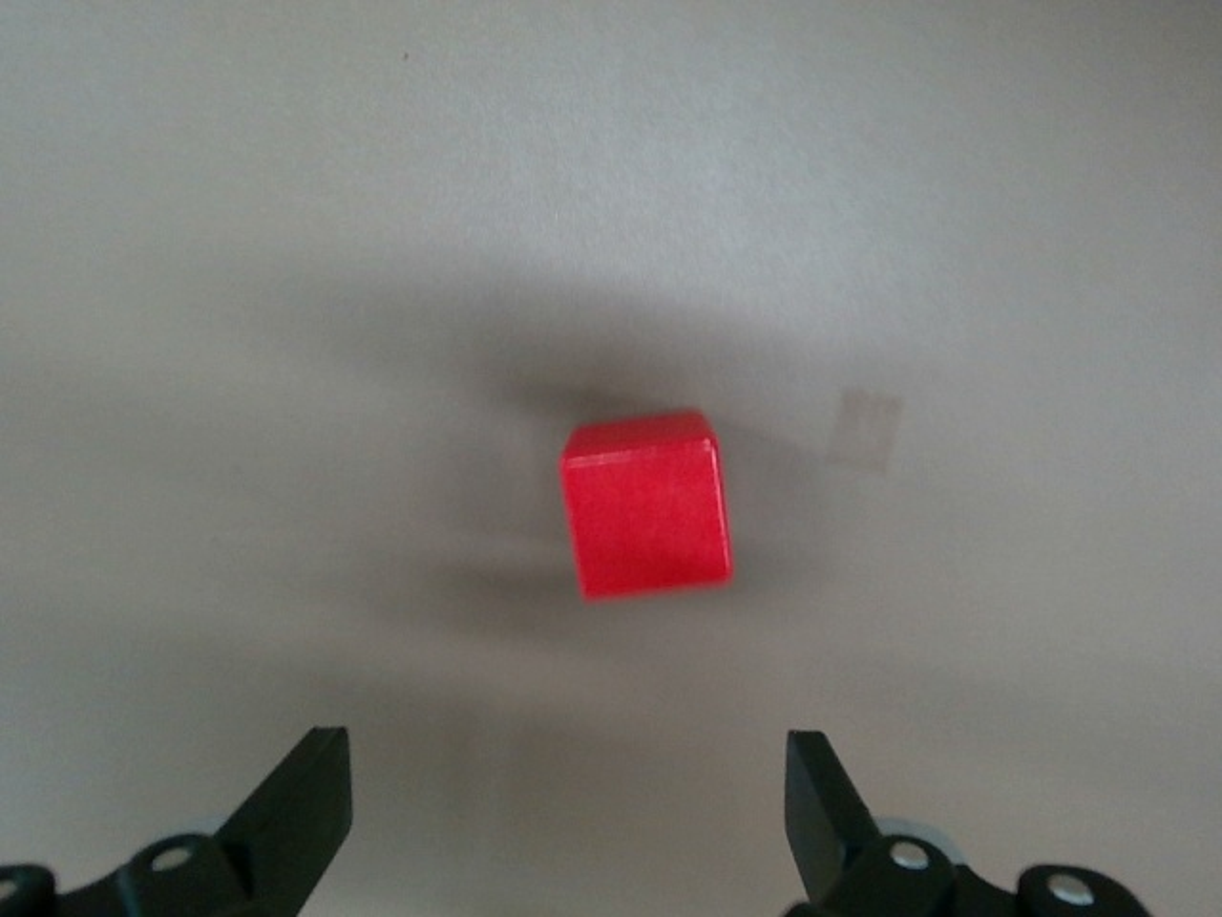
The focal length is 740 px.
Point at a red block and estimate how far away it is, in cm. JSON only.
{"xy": [642, 476], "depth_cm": 22.5}
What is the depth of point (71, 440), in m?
0.28
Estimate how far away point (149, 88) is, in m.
0.24
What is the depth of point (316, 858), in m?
0.13
